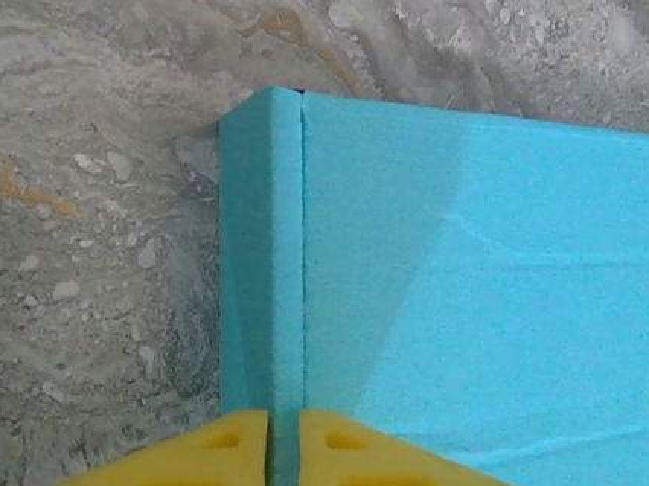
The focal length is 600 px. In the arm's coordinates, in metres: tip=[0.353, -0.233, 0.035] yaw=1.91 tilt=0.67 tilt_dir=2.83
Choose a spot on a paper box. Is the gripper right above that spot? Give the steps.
Paper box: at (508, 282)
Where the gripper would land: (222, 410)
Offset right in the image ≈ 0.046 m
Offset up in the image ≈ 0.025 m
Image right, in the arm's axes = (cos(yaw), sin(yaw)) = (cos(1.91), sin(1.91)) = (-0.333, 0.943)
Image up, in the arm's axes = (-sin(yaw), cos(yaw)) = (-0.943, -0.333)
Move = offset right × image right + offset up × image up = 0.046 × (-0.333, 0.943) + 0.025 × (-0.943, -0.333) = (-0.039, 0.035) m
Goal = tip + move = (0.353, -0.233) + (-0.039, 0.035) = (0.314, -0.198) m
Length of the move = √((-0.039)² + 0.035²) = 0.052 m
Lined up (within 0.02 m)? 0.052 ≥ 0.02, so no
